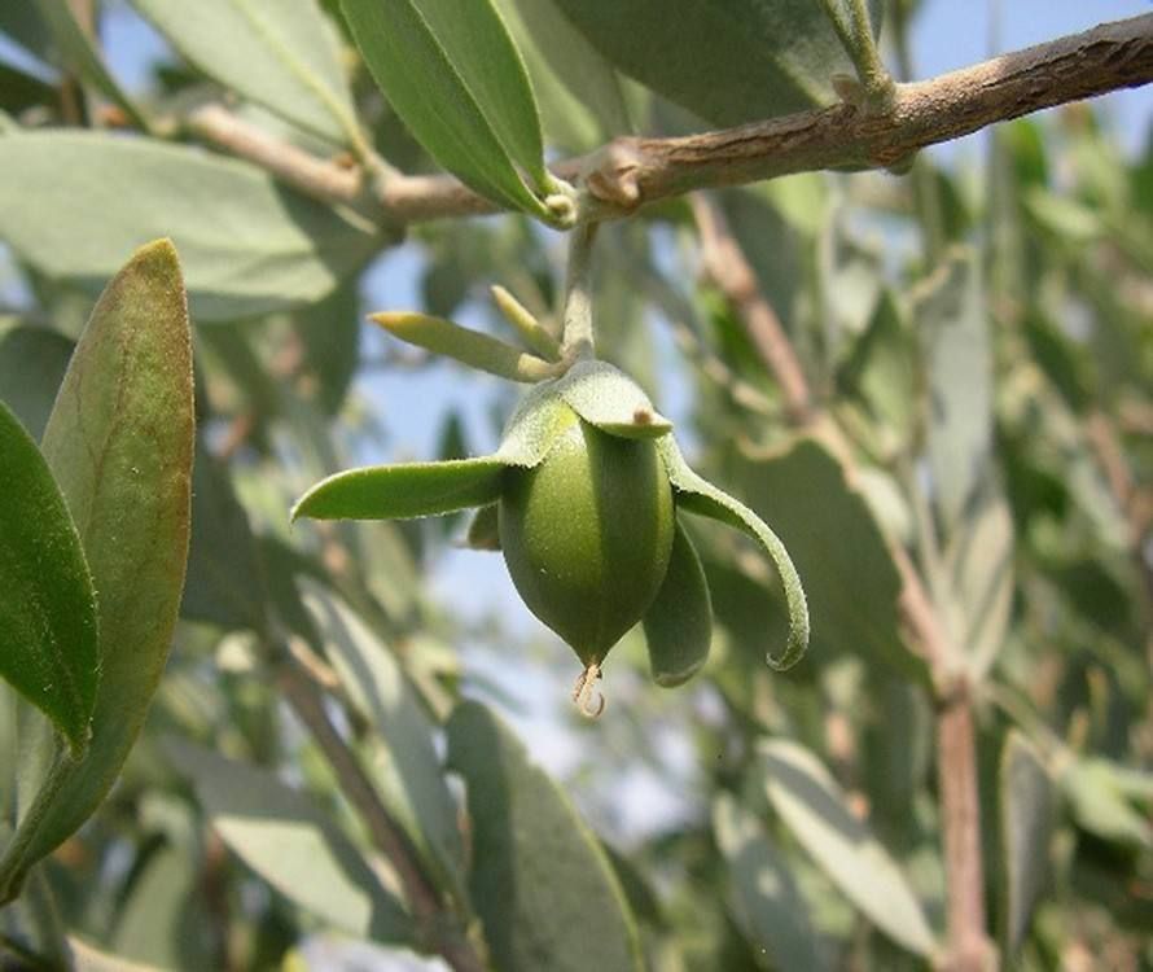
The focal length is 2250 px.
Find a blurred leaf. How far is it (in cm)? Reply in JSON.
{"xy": [393, 732], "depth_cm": 20.6}
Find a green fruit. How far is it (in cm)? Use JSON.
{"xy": [590, 535], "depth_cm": 15.0}
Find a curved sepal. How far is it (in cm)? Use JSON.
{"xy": [750, 526], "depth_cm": 14.7}
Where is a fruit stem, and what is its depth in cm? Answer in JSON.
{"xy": [579, 296], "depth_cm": 16.2}
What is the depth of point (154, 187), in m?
0.202
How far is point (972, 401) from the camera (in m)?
0.248
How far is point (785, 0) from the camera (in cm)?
16.7
